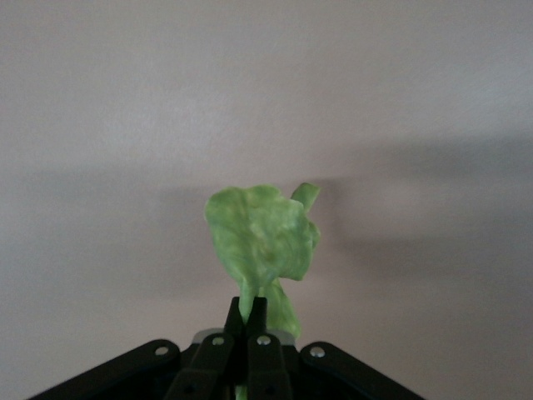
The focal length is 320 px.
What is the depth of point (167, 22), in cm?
26.9
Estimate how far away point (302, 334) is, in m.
0.31
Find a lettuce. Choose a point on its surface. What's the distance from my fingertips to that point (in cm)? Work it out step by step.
Where the fingertips would meet: at (248, 325), depth ≈ 16.4 cm
Lettuce: at (265, 237), depth ≈ 15.8 cm
Forward = object depth - fingertip depth = 15.8 - 16.4 = -0.6 cm
Right of the fingertips ≈ 0.8 cm
Down from the fingertips ≈ -4.6 cm
Distance = sqrt(forward^2 + right^2 + down^2) = sqrt((-0.6)^2 + 0.8^2 + (-4.6)^2) = 4.7 cm
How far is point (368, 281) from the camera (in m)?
0.29
